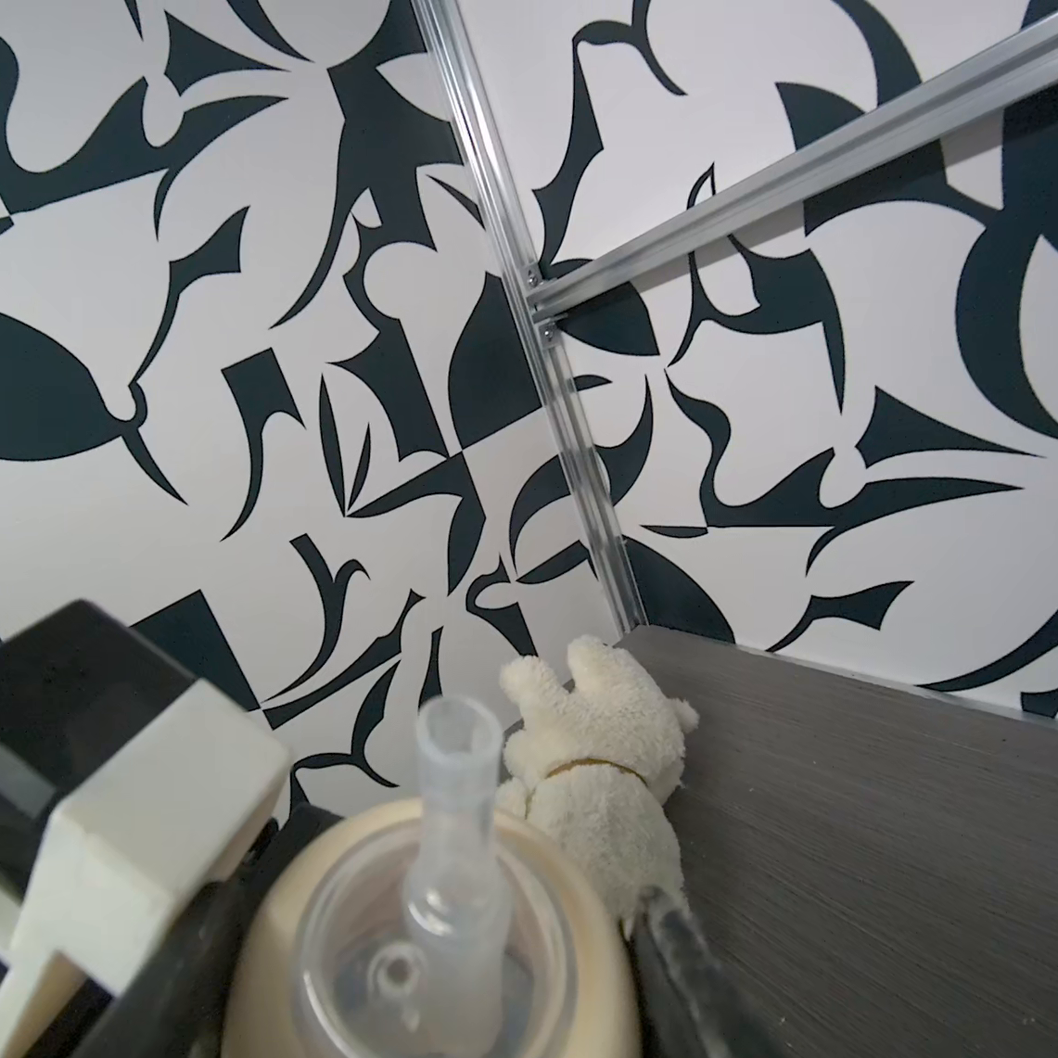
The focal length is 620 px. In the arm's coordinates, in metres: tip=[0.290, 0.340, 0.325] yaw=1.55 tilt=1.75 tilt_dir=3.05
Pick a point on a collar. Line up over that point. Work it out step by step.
Collar: pixel (271, 962)
Spot straight below the gripper: (458, 916)
Gap right in the image ≈ -0.022 m
Gap up in the image ≈ -0.011 m
Image right, in the arm's axes = (cos(yaw), sin(yaw)) = (cos(1.55), sin(1.55)) = (0.021, 1.000)
Image up, in the arm's axes = (-sin(yaw), cos(yaw)) = (-1.000, 0.021)
Move = gap right × image right + gap up × image up = -0.022 × (0.021, 1.000) + (-0.011) × (-1.000, 0.021) = (0.011, -0.022) m
New position = tip + move = (0.290, 0.340) + (0.011, -0.022) = (0.301, 0.318) m
Distance to move = √(0.011² + (-0.022)²) = 0.025 m
Already lined up (within 0.02 m)? 0.025 ≥ 0.02, so no
